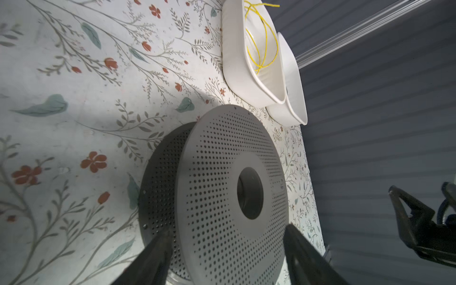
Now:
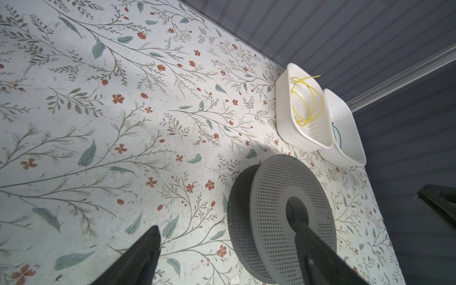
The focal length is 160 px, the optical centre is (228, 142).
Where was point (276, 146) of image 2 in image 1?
[222, 97]
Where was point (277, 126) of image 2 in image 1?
[223, 70]
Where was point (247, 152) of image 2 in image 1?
[177, 102]
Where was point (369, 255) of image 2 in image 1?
[300, 207]
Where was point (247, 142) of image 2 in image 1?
[178, 85]
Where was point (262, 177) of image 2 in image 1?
[201, 142]
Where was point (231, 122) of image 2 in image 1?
[146, 45]
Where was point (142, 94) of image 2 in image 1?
out of view
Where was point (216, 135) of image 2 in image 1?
[110, 62]
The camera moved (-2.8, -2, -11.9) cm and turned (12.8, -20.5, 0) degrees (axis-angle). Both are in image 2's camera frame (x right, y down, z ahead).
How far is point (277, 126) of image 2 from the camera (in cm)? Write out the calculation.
Match in image 1: (223, 70)
Lens distortion: small, but non-square pixels can throw off triangulation
Depth ≈ 41.9 cm
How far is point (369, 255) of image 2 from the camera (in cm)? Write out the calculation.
Match in image 1: (300, 207)
Lens distortion: small, but non-square pixels can throw off triangulation
Depth ≈ 43.6 cm
